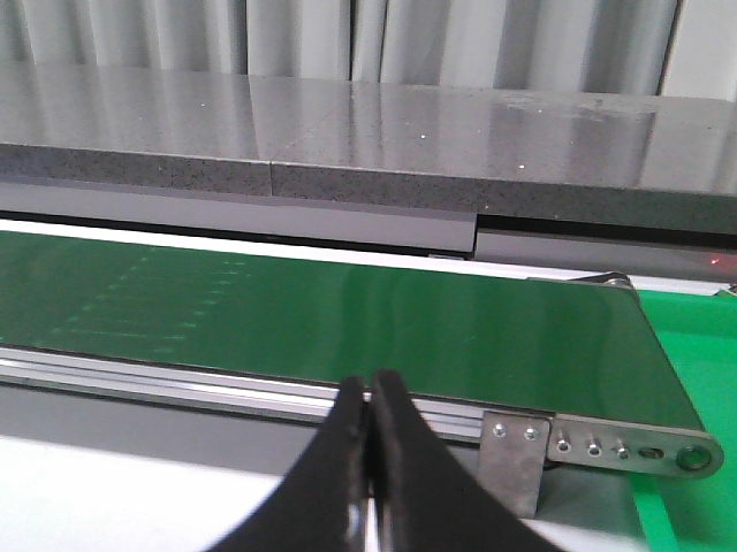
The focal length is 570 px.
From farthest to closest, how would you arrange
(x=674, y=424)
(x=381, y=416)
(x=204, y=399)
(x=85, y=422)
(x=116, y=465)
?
(x=85, y=422) > (x=116, y=465) > (x=204, y=399) > (x=674, y=424) > (x=381, y=416)

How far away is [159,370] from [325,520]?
28.2 centimetres

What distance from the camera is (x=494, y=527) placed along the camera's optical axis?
0.064 m

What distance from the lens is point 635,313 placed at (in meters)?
0.388

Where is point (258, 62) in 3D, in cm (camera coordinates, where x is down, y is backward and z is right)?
(-44.0, -125.2, -23.3)

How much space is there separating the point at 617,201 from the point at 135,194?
0.521 metres

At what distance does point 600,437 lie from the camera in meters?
0.287

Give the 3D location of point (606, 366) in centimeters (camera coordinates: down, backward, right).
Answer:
(6.0, -33.1, 14.0)

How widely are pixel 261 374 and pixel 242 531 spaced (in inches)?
10.16

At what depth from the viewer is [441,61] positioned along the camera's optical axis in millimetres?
1219

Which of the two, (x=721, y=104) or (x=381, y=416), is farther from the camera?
(x=721, y=104)

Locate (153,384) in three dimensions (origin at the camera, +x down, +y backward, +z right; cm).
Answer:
(7.0, -32.7, -12.1)

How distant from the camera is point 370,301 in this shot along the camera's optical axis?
39.3 cm

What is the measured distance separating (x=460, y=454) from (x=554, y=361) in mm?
78

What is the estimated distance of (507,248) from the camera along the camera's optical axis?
61.8 cm

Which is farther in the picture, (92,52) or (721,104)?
(92,52)

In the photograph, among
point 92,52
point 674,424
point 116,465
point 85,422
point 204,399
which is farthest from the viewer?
point 92,52

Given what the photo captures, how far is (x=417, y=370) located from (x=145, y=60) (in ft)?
4.113

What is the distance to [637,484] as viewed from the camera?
30.0 cm

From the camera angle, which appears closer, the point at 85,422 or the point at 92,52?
the point at 85,422

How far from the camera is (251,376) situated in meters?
0.316

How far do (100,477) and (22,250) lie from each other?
0.691ft

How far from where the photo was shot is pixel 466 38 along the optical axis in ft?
3.835
